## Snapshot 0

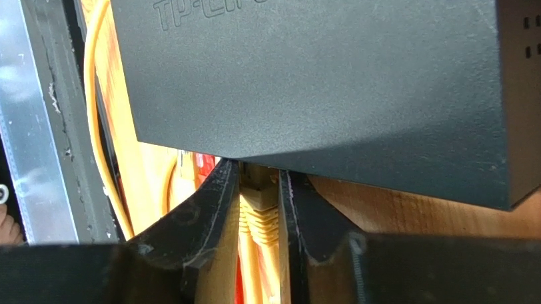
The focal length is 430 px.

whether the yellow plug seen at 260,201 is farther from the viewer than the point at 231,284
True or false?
True
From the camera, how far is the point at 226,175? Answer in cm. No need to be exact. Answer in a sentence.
The point at 226,175 lies at roughly 12 cm from the camera.
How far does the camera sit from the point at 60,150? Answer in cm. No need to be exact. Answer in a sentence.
From the lens, the point at 60,150 is about 41 cm away.
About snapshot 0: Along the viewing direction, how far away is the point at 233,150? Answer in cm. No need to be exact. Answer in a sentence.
In camera coordinates, the point at 233,150 has a depth of 13 cm.
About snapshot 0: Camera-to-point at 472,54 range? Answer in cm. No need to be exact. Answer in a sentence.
The estimated depth of the point at 472,54 from the camera is 7 cm.
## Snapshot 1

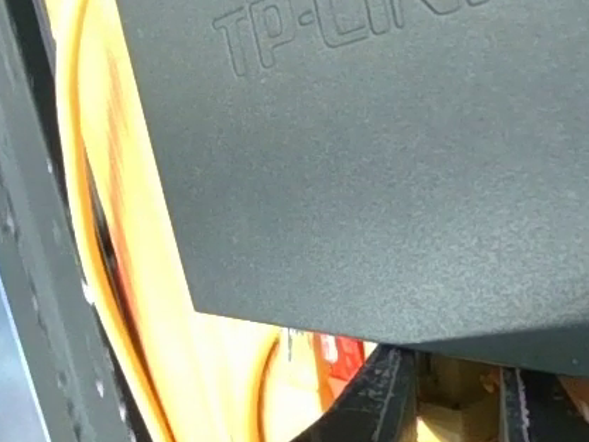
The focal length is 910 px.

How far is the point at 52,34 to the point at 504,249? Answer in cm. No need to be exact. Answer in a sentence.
The vector from the point at 52,34 to the point at 504,249 has a length of 25 cm.
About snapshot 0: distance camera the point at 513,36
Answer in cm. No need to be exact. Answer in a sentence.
The camera is separated from the point at 513,36 by 7 cm.
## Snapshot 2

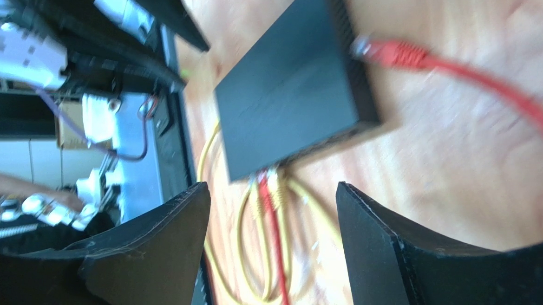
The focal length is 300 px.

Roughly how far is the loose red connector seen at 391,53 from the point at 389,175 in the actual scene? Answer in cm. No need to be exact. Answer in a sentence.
The segment joining the loose red connector seen at 391,53 and the point at 389,175 has a length of 7 cm.
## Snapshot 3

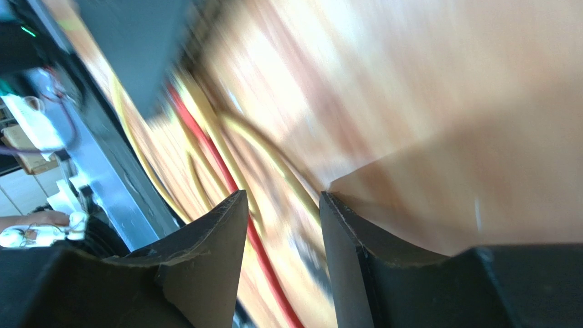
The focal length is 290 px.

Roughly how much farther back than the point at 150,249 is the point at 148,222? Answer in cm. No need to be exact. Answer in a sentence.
Subtracting the depth of the point at 150,249 from that of the point at 148,222 gives 38 cm.
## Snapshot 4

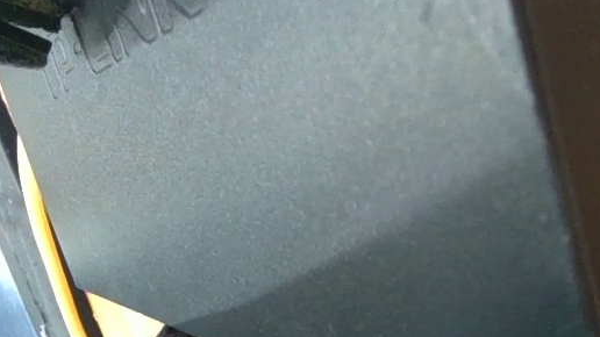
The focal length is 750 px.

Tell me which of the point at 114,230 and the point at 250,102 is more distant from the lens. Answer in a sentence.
Out of the point at 114,230 and the point at 250,102, the one further from the camera is the point at 114,230.
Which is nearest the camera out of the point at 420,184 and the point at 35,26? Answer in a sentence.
Of the two, the point at 420,184 and the point at 35,26, the one nearest the camera is the point at 420,184.
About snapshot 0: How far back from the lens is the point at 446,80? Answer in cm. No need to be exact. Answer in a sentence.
The distance between the lens and the point at 446,80 is 8 cm.
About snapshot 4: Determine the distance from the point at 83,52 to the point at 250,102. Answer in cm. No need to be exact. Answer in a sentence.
The distance from the point at 83,52 to the point at 250,102 is 5 cm.
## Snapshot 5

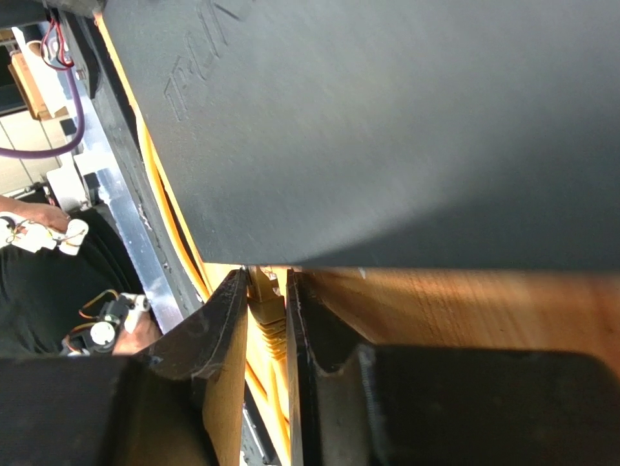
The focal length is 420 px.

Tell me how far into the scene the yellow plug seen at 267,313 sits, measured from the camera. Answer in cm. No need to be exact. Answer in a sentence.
The distance between the lens and the yellow plug seen at 267,313 is 14 cm.
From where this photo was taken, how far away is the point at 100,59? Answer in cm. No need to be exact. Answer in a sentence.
The z-distance from the camera to the point at 100,59 is 32 cm.
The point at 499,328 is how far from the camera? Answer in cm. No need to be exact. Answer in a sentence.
The point at 499,328 sits 8 cm from the camera.
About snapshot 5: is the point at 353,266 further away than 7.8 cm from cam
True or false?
True
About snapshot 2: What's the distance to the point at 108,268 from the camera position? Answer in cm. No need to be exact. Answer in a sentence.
Seen from the camera, the point at 108,268 lies at a depth of 6 cm.
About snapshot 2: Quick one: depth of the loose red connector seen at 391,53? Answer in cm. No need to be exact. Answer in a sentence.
Seen from the camera, the loose red connector seen at 391,53 lies at a depth of 17 cm.
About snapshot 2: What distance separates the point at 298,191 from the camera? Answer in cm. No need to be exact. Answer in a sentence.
From the lens, the point at 298,191 is about 24 cm away.
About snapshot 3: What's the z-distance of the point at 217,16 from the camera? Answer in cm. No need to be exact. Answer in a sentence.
The estimated depth of the point at 217,16 from the camera is 15 cm.
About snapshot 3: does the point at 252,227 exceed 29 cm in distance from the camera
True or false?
False
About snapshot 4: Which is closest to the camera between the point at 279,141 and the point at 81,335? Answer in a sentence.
When the point at 279,141 and the point at 81,335 are compared by distance to the camera, the closer is the point at 279,141.
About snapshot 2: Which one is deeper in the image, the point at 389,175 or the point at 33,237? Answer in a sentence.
Comparing the point at 389,175 and the point at 33,237, the more distant object is the point at 33,237.
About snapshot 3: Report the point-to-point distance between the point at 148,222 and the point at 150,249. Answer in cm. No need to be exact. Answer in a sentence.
Going straight from the point at 148,222 to the point at 150,249 covers 43 cm.
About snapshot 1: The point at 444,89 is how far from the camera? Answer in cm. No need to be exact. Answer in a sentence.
The point at 444,89 appears at a camera distance of 11 cm.
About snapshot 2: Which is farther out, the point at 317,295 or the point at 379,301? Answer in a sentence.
Looking at the point at 317,295 and the point at 379,301, the one further back is the point at 317,295.
